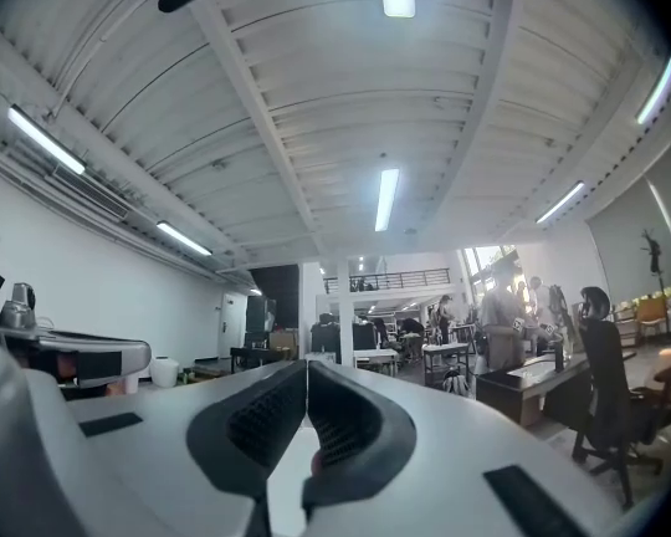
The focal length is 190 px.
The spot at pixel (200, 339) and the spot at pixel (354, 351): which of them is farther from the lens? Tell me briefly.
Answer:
The more distant is the spot at pixel (200, 339).
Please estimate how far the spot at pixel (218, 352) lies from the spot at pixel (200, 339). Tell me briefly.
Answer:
Roughly 0.77 m.
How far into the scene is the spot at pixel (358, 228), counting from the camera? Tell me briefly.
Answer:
3.31 m from the camera.
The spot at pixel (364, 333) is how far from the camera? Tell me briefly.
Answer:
3.55 m.
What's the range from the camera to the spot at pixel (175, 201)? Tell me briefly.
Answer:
It's 1.97 m away.
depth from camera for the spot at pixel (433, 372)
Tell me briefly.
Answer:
2.90 m.
